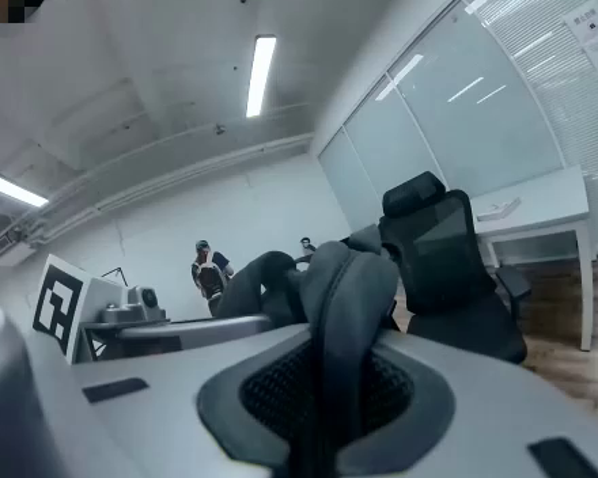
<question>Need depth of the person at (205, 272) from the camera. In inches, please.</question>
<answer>86.7 in</answer>
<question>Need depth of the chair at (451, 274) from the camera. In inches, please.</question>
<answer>31.7 in</answer>
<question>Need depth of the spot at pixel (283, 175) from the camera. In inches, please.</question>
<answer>139.0 in</answer>
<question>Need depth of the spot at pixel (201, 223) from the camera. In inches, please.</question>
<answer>127.9 in</answer>
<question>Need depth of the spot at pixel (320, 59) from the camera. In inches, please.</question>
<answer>81.7 in</answer>
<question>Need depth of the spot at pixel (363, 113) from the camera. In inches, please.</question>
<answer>83.8 in</answer>
